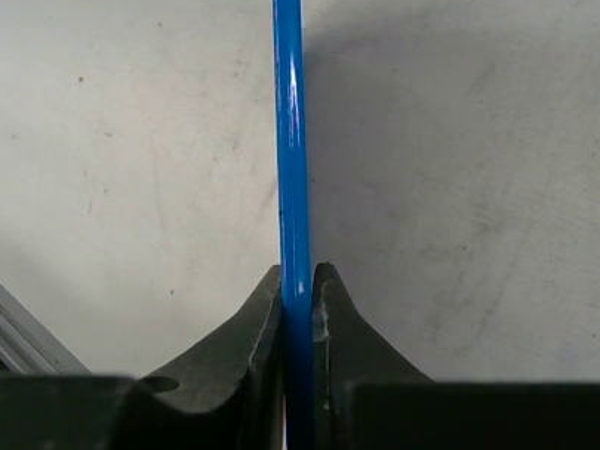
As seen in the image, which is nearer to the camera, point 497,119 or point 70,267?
point 497,119

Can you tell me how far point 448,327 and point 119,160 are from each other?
287 mm

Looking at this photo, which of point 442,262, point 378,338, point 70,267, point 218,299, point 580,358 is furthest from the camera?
point 70,267

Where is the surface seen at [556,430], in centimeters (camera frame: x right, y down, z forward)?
(1.5, 1.2, 3.4)

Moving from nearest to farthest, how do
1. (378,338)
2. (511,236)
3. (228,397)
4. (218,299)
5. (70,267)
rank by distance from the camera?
(228,397)
(378,338)
(511,236)
(218,299)
(70,267)

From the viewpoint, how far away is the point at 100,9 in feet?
1.55

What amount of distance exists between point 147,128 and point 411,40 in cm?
21.6

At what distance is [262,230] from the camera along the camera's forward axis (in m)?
0.34

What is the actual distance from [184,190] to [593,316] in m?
0.26

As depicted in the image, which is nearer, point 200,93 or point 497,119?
point 497,119

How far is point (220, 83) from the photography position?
1.229 ft

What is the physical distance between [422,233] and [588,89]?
0.10 meters

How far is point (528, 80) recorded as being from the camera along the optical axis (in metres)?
0.25

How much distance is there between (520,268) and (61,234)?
0.39 meters

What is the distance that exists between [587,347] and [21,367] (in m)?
0.47

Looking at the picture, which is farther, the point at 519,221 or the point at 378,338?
the point at 519,221

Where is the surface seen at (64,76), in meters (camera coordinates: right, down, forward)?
(-0.202, -0.128, 0.504)

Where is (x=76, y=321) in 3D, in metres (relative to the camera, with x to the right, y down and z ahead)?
(-0.177, 0.077, 0.470)

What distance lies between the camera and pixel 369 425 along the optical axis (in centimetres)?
4.0

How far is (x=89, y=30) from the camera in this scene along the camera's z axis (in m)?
0.48

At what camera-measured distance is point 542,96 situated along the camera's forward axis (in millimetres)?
242

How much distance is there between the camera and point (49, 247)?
19.87 inches

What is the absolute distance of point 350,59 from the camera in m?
0.31
